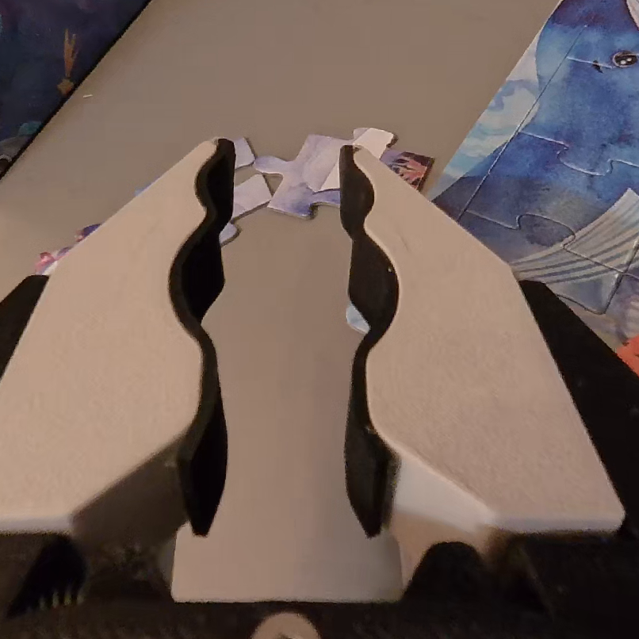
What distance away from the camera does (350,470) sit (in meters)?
0.168

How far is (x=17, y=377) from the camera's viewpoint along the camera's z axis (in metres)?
0.080

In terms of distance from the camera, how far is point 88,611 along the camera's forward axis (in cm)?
5.7

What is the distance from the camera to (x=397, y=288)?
0.095 metres

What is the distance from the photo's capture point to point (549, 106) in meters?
0.202

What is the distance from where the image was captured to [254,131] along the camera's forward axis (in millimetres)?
233

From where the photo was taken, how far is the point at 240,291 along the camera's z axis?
20.6cm

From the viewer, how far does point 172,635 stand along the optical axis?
2.19 inches
